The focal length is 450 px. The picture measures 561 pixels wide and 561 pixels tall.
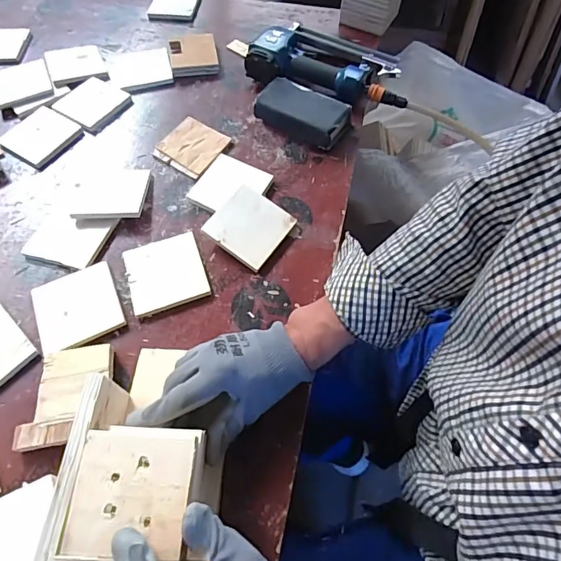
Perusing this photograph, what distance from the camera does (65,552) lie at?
36.4 cm

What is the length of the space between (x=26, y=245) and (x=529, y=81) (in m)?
1.595

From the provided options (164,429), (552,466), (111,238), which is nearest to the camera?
(552,466)

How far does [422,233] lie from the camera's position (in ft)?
1.368

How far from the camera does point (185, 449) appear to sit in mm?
387

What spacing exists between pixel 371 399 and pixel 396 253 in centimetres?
28.7

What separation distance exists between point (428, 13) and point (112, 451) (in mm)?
1739

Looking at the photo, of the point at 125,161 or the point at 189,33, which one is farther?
the point at 189,33

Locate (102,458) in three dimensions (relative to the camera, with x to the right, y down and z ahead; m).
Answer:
(-0.143, 0.138, 0.388)

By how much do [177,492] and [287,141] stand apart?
472mm

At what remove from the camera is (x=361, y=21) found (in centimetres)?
76.6

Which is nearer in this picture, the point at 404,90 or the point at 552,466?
the point at 552,466

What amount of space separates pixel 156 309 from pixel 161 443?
18.3 centimetres

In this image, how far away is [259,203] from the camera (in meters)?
0.580

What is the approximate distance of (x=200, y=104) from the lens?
0.695 m

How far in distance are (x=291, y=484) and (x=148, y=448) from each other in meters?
0.148

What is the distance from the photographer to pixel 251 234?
1.854 ft

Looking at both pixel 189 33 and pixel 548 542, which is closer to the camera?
pixel 548 542

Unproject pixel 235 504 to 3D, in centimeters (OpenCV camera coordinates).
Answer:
(-4.1, 20.2, 45.4)

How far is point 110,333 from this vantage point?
525mm

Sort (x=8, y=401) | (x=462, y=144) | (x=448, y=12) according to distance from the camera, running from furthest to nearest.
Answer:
(x=448, y=12), (x=462, y=144), (x=8, y=401)

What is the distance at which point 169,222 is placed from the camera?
59.3cm

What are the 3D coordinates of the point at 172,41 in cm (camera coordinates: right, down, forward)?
(-19.1, -42.3, 73.2)
